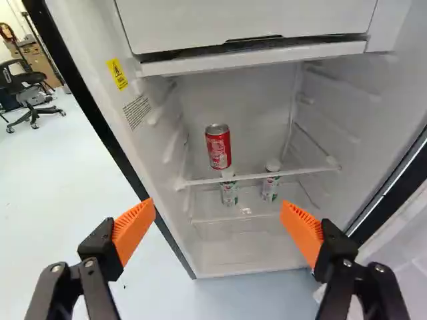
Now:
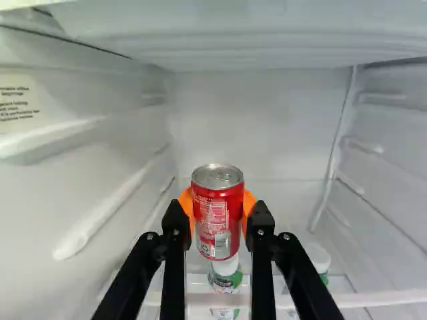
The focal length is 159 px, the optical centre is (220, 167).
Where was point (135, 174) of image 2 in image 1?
[175, 131]
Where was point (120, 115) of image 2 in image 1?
[166, 99]
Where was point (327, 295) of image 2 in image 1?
on the gripper
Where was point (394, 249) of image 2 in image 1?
[316, 157]
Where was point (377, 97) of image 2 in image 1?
[312, 67]
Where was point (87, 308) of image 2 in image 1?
[174, 184]
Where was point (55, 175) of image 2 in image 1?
[160, 130]
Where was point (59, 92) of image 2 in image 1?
[154, 96]
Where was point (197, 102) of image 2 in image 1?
[198, 79]
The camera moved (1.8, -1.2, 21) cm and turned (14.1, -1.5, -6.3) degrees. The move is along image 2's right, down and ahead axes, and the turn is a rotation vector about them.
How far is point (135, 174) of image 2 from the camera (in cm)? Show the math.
Match in image 1: (175, 131)
Lens distortion: small
Without the rotation = (175, 131) rotated by (-14.1, 1.5, 6.3) degrees = (183, 166)
Disparity in x = 183 - 135 = 48 px
Pixels from centre = 183 - 220 = -37 px
Depth = (focal length * move right - pixels from centre * move ahead) / disparity = (159 * 1.8 - (-37) * 21) / 48 = (286.2 - (-777)) / 48 = 1063.2 / 48 = 22.2 cm
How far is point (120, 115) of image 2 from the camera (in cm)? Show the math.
Match in image 1: (166, 99)
Lens distortion: small
Without the rotation = (166, 99) rotated by (-14.1, 1.5, 6.3) degrees = (179, 137)
Disparity in x = 179 - 120 = 59 px
Pixels from centre = 179 - 220 = -41 px
Depth = (focal length * move right - pixels from centre * move ahead) / disparity = (159 * 1.8 - (-41) * 21) / 59 = (286.2 - (-861)) / 59 = 1147.2 / 59 = 19.4 cm
